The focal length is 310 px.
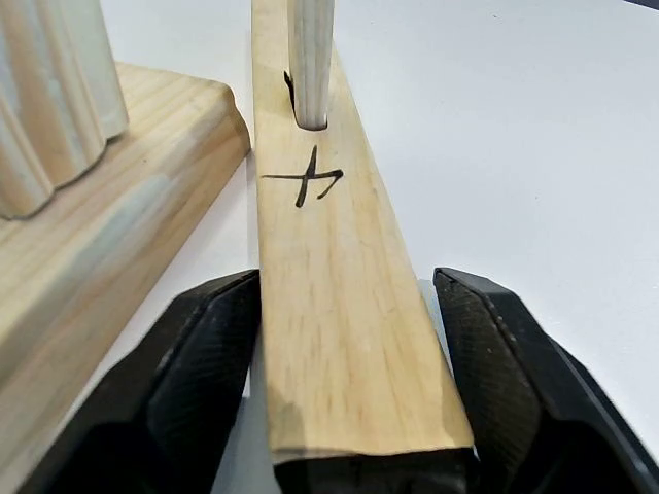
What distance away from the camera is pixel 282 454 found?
60mm

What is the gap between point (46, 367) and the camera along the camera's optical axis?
71mm

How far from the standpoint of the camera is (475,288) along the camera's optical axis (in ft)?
0.257

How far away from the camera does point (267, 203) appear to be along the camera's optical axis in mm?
92

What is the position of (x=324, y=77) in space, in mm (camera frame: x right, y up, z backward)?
(-6, 57, -97)

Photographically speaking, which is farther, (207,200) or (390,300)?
(207,200)

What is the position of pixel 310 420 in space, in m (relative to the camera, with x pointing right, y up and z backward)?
(-0.006, -0.032, -0.063)

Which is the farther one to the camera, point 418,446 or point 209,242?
point 209,242

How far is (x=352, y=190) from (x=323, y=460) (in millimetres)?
70

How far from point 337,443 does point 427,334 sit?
0.031 metres

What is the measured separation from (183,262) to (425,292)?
8.1 cm

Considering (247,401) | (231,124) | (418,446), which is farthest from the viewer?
(231,124)

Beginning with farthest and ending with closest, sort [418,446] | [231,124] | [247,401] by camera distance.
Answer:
1. [231,124]
2. [247,401]
3. [418,446]

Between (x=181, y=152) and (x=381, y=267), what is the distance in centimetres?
7.3

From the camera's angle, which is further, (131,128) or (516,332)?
(131,128)

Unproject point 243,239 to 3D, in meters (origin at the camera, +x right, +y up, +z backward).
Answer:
(-0.035, 0.008, -0.111)

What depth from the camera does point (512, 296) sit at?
0.235ft

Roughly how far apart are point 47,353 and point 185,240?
0.049 meters

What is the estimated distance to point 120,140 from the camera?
0.318 ft

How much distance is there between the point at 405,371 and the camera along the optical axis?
6.9 cm

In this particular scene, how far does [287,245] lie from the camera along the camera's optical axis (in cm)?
8.6

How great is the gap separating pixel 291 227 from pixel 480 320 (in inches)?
2.13

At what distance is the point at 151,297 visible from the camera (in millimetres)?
97
